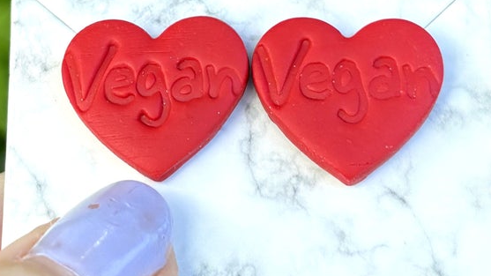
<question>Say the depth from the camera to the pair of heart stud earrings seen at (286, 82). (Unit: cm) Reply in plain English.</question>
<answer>16.0 centimetres.</answer>
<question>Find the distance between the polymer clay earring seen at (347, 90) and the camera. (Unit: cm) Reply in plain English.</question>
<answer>Around 15.9 centimetres.</answer>
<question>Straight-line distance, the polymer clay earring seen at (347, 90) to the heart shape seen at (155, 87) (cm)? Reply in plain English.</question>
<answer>Just about 2.1 centimetres.</answer>
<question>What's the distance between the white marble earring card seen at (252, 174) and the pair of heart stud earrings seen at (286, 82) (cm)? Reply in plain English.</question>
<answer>approx 1.1 centimetres</answer>
